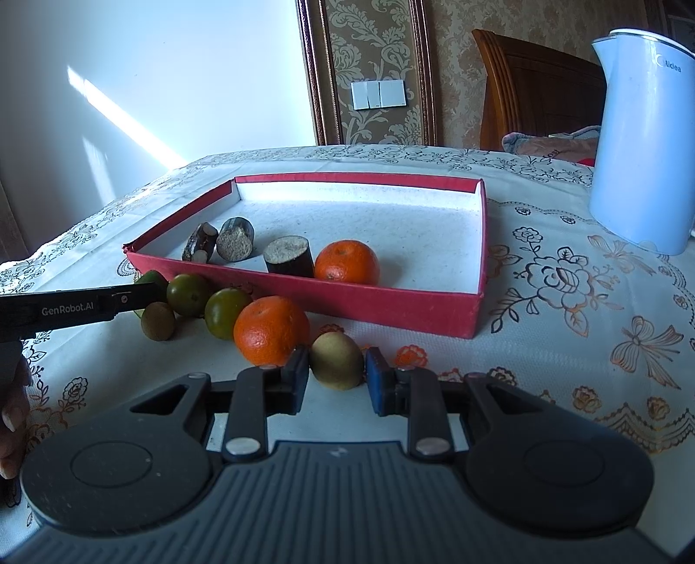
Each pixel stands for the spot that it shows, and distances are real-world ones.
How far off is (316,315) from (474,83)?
120.2cm

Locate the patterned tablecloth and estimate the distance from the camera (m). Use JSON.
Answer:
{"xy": [565, 304], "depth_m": 0.185}

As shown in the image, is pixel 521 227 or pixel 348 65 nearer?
pixel 521 227

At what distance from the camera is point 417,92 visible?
3.008 ft

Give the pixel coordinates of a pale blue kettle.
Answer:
[643, 143]

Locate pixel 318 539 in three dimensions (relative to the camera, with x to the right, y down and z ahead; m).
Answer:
(-0.003, 0.038, 0.035)

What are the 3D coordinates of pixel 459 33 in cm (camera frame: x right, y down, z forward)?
(44.7, -87.9, 87.2)

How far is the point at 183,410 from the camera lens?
65mm

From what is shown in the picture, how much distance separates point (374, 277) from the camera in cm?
20.9

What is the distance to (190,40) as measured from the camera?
2.362 feet

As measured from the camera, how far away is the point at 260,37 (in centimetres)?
76.2

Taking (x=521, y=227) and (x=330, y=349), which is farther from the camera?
(x=521, y=227)

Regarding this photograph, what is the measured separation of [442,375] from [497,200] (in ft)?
0.853

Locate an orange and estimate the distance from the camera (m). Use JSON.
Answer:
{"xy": [346, 261], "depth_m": 0.206}

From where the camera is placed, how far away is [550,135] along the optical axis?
0.996 m

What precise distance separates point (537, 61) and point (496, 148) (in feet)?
1.519

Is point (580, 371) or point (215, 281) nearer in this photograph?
point (580, 371)

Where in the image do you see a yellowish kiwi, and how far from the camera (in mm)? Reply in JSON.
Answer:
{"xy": [337, 362], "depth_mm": 133}

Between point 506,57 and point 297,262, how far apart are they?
3.980ft

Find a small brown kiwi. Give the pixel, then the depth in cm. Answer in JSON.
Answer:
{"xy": [159, 321], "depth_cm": 20.2}

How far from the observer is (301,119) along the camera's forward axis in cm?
92.7

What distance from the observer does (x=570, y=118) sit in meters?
1.007
